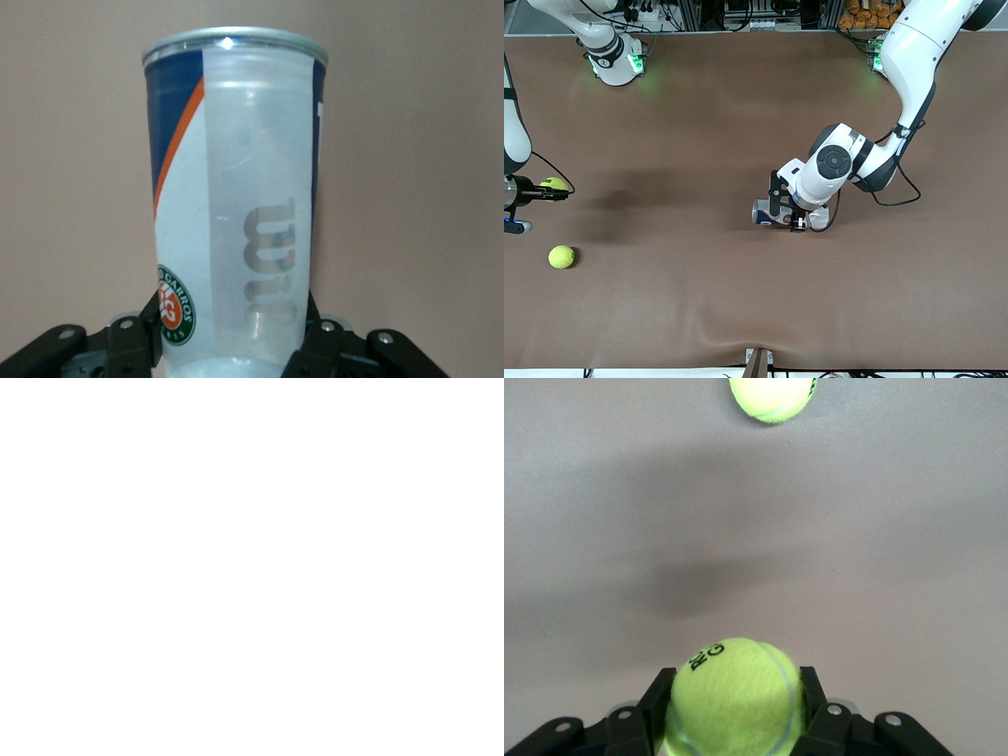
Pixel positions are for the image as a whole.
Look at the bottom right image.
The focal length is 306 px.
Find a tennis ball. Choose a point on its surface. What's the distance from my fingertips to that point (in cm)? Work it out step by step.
Where the fingertips would meet: at (738, 678), depth ≈ 16.4 cm
Tennis ball: at (734, 694), depth ≈ 11.4 cm
Ahead = object depth - fingertip depth = 11.4 - 16.4 = -5.0 cm
Right of the fingertips ≈ 0.2 cm
Down from the fingertips ≈ -1.2 cm
Distance = sqrt(ahead^2 + right^2 + down^2) = sqrt((-5.0)^2 + 0.2^2 + (-1.2)^2) = 5.1 cm
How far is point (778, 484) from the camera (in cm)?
28.9
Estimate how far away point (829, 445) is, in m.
0.273
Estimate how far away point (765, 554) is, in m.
0.320
